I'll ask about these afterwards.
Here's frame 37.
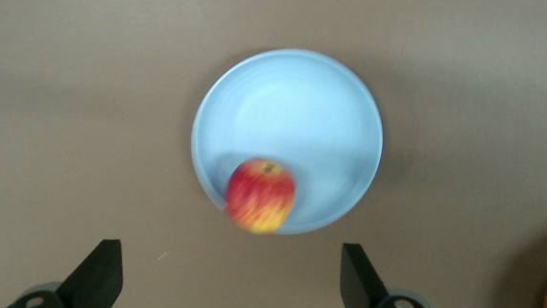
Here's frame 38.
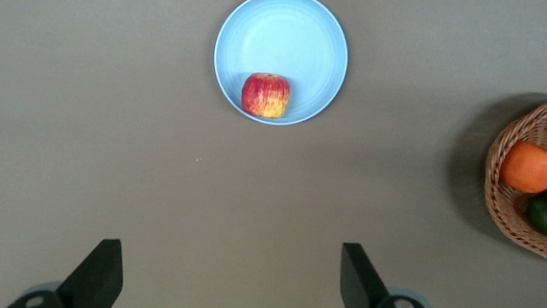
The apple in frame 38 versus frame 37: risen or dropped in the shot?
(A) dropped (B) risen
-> B
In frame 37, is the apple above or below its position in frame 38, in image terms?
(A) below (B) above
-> A
